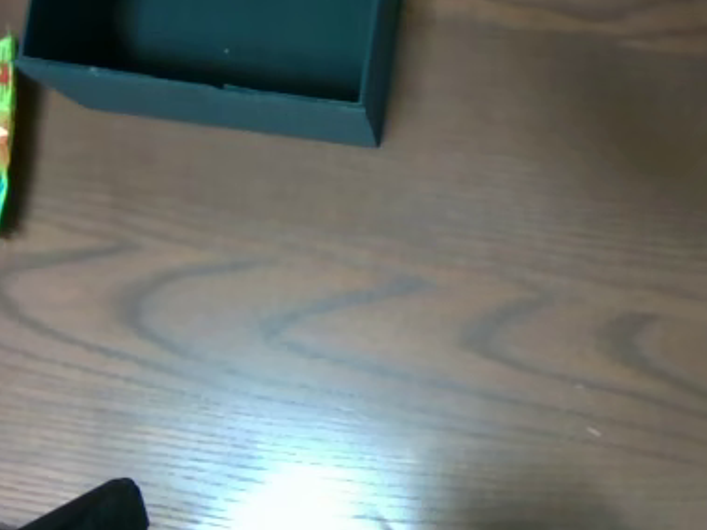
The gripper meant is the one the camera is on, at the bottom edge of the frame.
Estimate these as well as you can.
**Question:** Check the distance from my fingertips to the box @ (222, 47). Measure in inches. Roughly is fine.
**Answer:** 16

